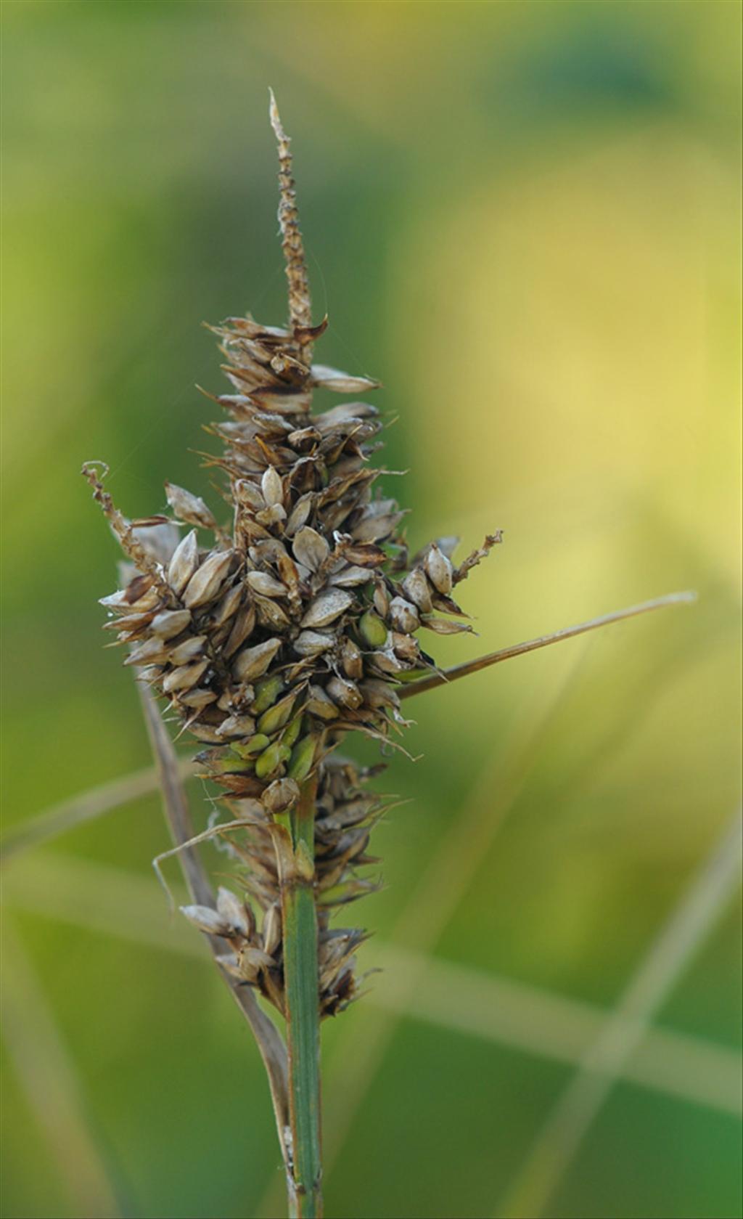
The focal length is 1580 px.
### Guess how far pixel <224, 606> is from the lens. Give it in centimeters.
8.7 cm

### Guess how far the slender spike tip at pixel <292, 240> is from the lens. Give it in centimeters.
8.5 cm

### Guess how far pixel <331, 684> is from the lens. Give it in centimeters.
8.8 cm

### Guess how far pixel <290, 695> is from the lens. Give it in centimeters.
8.7 cm

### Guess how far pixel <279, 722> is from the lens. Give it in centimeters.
8.7 cm

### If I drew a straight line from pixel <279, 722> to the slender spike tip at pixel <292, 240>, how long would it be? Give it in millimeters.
26 mm

